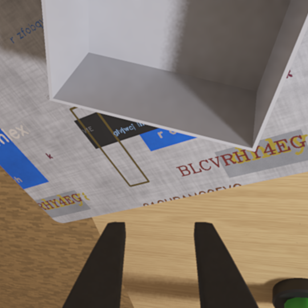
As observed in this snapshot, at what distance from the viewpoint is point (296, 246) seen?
1.697 ft

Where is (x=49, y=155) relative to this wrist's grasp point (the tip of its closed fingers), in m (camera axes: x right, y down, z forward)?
(-0.144, -0.029, 0.355)

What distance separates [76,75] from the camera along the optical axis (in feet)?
1.168

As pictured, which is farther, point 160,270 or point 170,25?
point 160,270

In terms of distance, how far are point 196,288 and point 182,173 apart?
275mm

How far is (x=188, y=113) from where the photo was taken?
0.334 m

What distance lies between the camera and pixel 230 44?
347 mm

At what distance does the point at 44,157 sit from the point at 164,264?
0.267 m

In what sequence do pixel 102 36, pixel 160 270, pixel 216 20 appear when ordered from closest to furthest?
pixel 216 20 → pixel 102 36 → pixel 160 270

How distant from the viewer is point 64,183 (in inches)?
21.49

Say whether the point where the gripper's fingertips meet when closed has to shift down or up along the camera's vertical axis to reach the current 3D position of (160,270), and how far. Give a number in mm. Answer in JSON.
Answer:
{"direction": "down", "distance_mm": 166}

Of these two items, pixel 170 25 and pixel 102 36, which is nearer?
pixel 170 25

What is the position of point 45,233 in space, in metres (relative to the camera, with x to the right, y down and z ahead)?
(-0.666, 0.492, 2.311)

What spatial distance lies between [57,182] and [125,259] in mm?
193

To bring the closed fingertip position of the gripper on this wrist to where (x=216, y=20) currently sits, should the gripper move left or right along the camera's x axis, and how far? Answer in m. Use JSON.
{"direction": "right", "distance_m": 0.053}

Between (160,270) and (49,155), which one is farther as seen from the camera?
(160,270)

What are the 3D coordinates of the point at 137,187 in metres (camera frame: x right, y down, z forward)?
(-0.022, 0.045, 0.513)

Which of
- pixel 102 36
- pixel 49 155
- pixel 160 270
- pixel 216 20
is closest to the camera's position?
pixel 216 20

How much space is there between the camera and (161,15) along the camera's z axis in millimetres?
344

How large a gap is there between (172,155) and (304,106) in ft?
0.521

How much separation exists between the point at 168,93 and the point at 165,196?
19.6 centimetres

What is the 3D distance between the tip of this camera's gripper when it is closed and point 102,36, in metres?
0.265

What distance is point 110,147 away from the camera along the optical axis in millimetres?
475

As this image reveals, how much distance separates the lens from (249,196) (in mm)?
476

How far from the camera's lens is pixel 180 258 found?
0.603 metres

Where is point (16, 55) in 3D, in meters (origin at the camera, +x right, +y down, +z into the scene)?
(-0.152, -0.109, 0.416)
